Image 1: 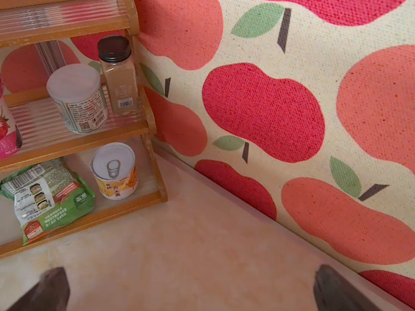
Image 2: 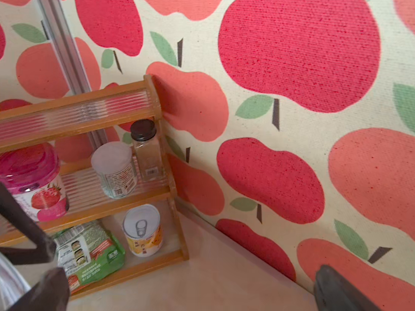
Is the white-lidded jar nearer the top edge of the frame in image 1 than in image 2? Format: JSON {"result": "yes"}
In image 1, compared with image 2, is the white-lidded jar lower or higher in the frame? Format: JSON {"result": "higher"}
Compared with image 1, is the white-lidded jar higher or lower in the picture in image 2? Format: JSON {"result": "lower"}
